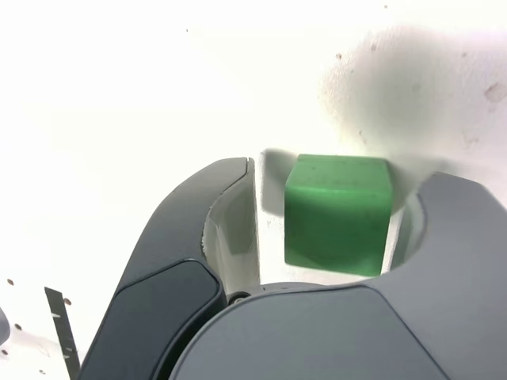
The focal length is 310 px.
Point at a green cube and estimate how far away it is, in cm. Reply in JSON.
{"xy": [338, 197], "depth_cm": 11.7}
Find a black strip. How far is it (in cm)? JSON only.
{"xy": [55, 300], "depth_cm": 28.0}
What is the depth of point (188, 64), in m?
0.15
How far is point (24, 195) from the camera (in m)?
0.23
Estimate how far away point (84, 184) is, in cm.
20.9
